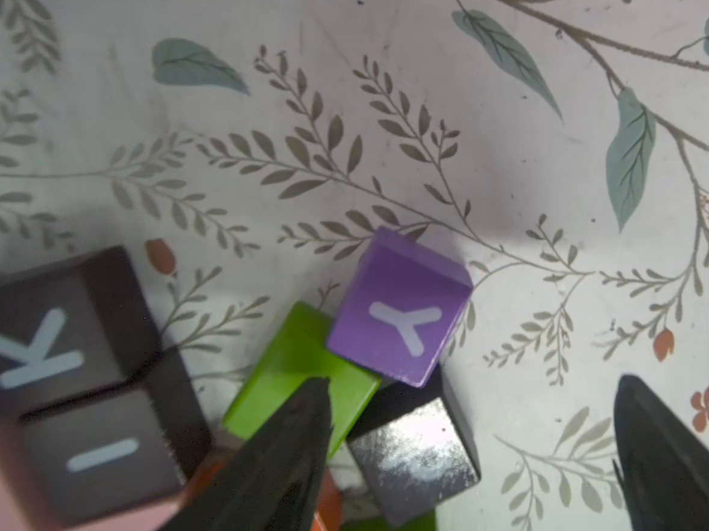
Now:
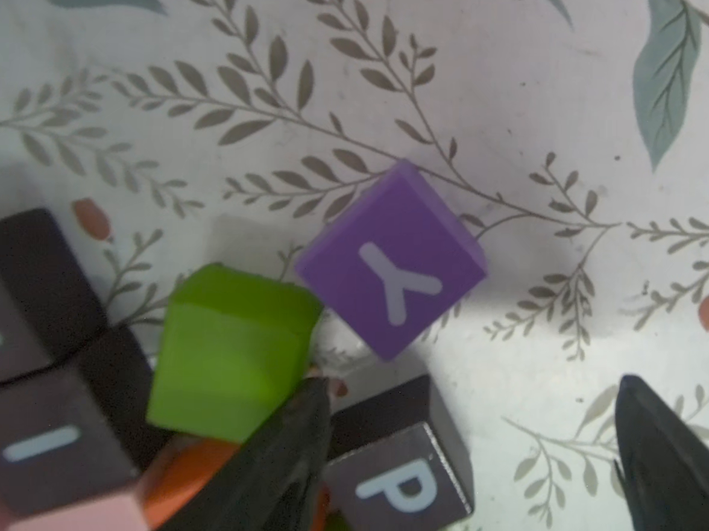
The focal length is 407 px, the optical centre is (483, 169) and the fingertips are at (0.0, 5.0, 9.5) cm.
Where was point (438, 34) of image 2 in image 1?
[462, 121]
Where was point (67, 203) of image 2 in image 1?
[142, 242]
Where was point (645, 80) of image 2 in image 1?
[615, 162]
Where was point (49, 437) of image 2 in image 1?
[110, 449]
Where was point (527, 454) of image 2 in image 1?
[513, 469]
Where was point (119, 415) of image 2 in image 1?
[172, 429]
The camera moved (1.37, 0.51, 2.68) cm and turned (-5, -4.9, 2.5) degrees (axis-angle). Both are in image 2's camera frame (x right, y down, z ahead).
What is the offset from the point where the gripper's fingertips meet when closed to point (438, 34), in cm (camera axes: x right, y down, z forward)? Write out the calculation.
Match in image 1: (462, 121)
Lens distortion: small
With the camera's turn undone = (462, 121) rotated by (5, 4.9, -2.5) degrees = (494, 85)
Parallax in x = 494 - 438 = 56 px
Pixels from centre = 494 - 483 = 11 px
Depth = (focal length · move right - pixels from centre · move ahead) / parallax = (407 · 1.37 - 11 · 2.68) / 56 = (557.59 - 29.48) / 56 = 528.11 / 56 = 9.4 cm
Right of the camera ≈ -1.0 cm
Down from the camera ≈ -2.9 cm
From the fingertips = (right, down, depth) - fingertips = (-1.0, -2.9, 9.4) - (0.0, 5.0, 9.5) = (-1.0, -7.9, -0.1) cm
Between the fingers? no
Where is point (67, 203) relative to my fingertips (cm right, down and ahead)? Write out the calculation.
Match in image 1: (142, 242)
Lens distortion: small
With the camera's turn undone = (142, 242) rotated by (5, 4.9, -2.5) degrees = (204, 215)
Parallax in x = 204 - 67 = 137 px
Pixels from centre = 204 - 483 = -279 px
Depth = (focal length · move right - pixels from centre · move ahead) / parallax = (407 · 1.37 - (-279) · 2.68) / 137 = (557.59 - (-747.72)) / 137 = 1305.31 / 137 = 9.5 cm
Right of the camera = (x - centre x) · depth / focal length = (67 - 483) · 9.5 / 407 = -9.7 cm
Down from the camera = (y - centre y) · depth / focal length = (203 - 169) · 9.5 / 407 = 0.8 cm
From the fingertips = (right, down, depth) - fingertips = (-9.7, 0.8, 9.5) - (0.0, 5.0, 9.5) = (-9.7, -4.2, 0.0) cm
Between the fingers? no
